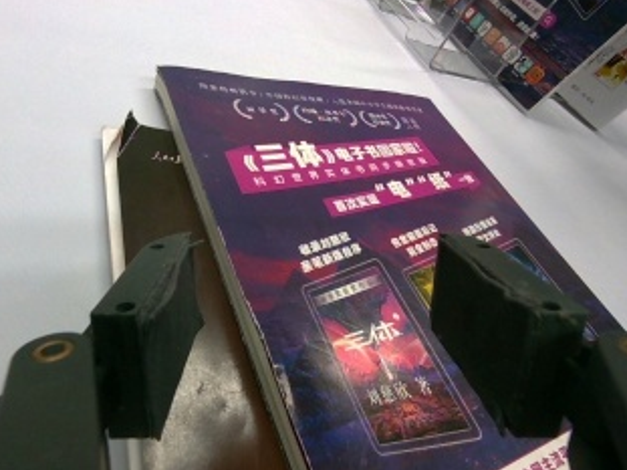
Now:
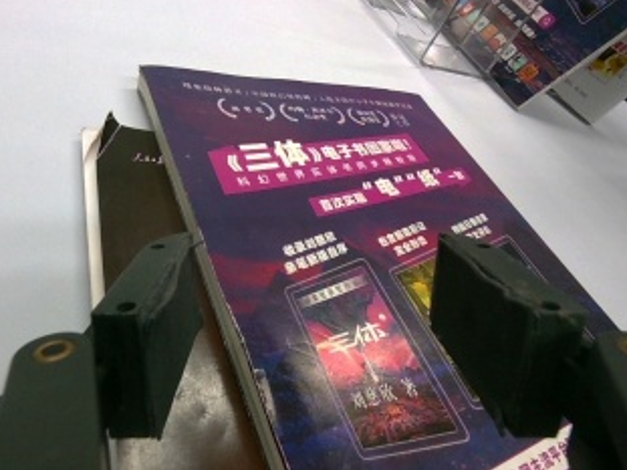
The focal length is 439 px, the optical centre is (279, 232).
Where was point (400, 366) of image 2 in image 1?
[413, 364]
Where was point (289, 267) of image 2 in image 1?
[305, 266]
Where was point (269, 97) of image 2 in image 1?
[283, 99]
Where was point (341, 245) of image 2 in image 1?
[355, 245]
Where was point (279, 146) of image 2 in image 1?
[293, 147]
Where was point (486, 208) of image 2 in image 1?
[496, 211]
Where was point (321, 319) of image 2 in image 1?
[337, 317]
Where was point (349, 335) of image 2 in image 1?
[364, 334]
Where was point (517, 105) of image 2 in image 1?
[526, 110]
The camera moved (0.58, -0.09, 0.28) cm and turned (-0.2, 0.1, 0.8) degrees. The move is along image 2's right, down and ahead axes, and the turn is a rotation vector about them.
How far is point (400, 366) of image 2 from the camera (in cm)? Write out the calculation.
In image 1: (413, 364)
Lens distortion: small
With the camera's turn undone = (413, 364) rotated by (0.2, -0.1, -0.8) degrees = (414, 360)
Shift in x = 414 - 400 = 14 px
Pixels from centre = 414 - 279 = 135 px
Depth = (focal length * move right - pixels from centre * move ahead) / shift = (439 * 0.58 - 135 * 0.28) / 14 = (254.62 - 37.8) / 14 = 216.82 / 14 = 15.5 cm
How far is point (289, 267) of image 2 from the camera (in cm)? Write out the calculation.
In image 1: (305, 266)
Lens distortion: small
With the camera's turn undone = (305, 266) rotated by (0.2, -0.1, -0.8) degrees = (305, 264)
Shift in x = 305 - 289 = 16 px
Pixels from centre = 305 - 279 = 26 px
Depth = (focal length * move right - pixels from centre * move ahead) / shift = (439 * 0.58 - 26 * 0.28) / 16 = (254.62 - 7.28) / 16 = 247.34 / 16 = 15.5 cm
